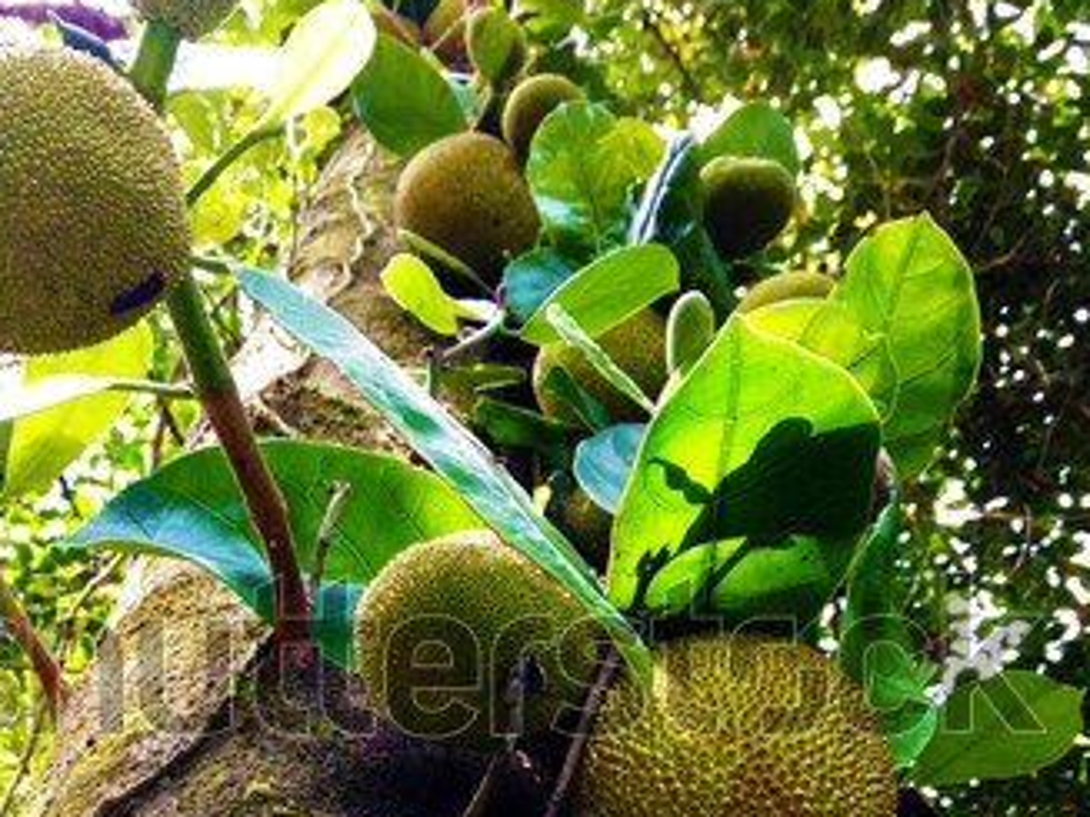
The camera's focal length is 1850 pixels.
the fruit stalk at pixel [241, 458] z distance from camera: 69.6 centimeters
